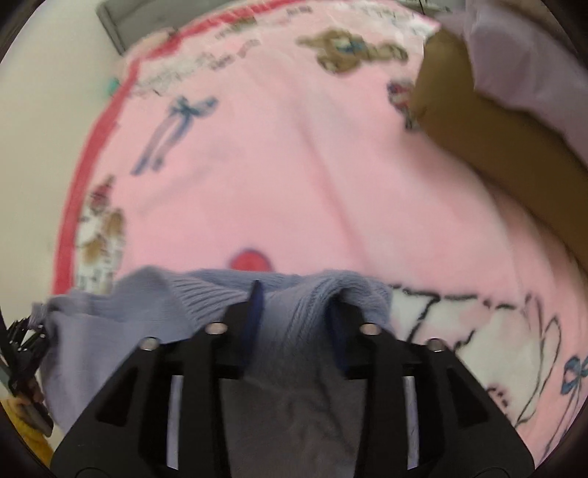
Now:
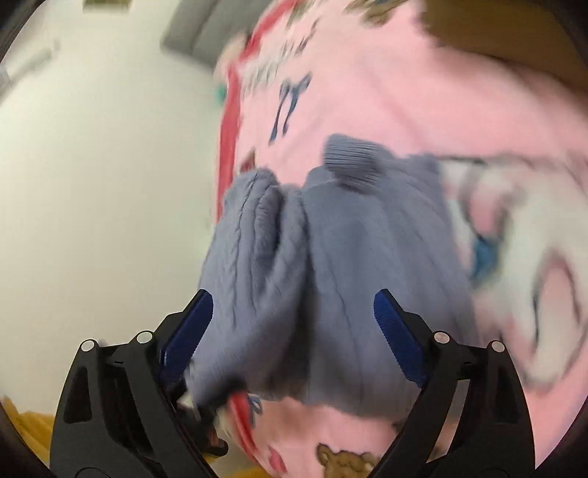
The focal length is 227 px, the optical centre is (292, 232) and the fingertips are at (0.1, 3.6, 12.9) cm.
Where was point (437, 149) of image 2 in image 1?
[381, 272]
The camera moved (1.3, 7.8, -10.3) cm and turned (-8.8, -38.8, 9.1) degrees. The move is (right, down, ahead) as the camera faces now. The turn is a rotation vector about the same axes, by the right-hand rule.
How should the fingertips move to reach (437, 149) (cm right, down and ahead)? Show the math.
Match in image 1: (381, 272)
Lens distortion: too large to triangulate
Depth ≈ 19.2 cm
Right of the camera ≈ 15.2 cm
Down from the camera ≈ -8.7 cm
Offset = (right, down, depth) - fingertips = (15.2, -8.7, 19.2) - (0.1, 3.6, 12.9) = (15.1, -12.3, 6.3) cm
If I closed now, would that point be between the fingertips? no
